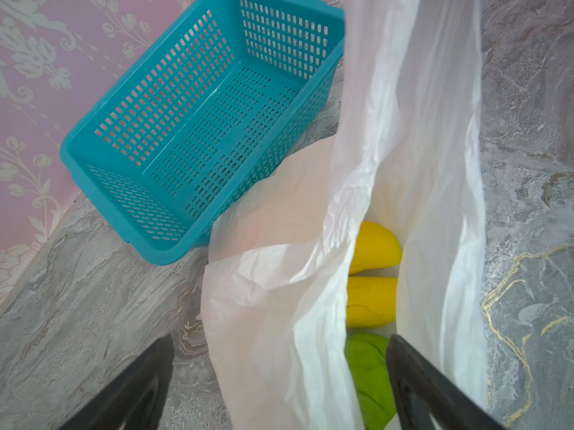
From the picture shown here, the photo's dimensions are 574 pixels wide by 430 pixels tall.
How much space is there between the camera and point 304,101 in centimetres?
26.9

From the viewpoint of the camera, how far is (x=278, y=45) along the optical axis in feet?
1.296

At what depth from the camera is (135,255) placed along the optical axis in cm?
37.0

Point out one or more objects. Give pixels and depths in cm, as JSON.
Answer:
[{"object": "fruit", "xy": [369, 302], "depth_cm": 24.5}]

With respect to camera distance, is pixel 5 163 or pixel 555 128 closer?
pixel 555 128

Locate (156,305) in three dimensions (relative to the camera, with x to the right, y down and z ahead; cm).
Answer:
(-18.4, 11.9, 33.6)

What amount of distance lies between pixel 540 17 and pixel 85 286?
0.787 m

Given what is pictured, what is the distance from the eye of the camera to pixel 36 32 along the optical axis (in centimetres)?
33.1

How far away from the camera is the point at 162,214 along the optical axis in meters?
0.349

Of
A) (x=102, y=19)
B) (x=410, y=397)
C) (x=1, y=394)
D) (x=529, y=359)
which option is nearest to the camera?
(x=410, y=397)

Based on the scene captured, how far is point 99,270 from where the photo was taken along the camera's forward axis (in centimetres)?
37.4

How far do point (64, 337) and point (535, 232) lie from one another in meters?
0.627

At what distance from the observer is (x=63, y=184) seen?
0.428 m

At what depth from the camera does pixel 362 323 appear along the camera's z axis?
9.83 inches

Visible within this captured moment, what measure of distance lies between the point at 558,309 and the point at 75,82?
2.320ft

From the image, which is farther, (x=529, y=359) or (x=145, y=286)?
(x=145, y=286)

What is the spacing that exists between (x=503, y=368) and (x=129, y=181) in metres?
0.514

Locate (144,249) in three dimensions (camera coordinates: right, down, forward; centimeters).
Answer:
(-15.0, 3.4, 24.9)
